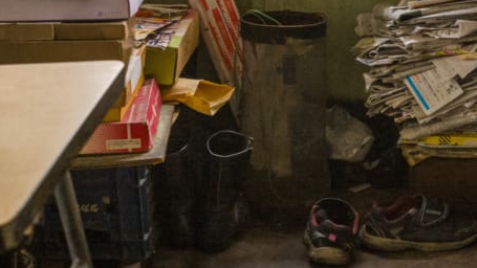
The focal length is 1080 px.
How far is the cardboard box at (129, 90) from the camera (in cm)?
322.7
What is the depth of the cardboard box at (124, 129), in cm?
317.0
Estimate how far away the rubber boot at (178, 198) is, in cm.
357.8
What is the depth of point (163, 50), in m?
3.650
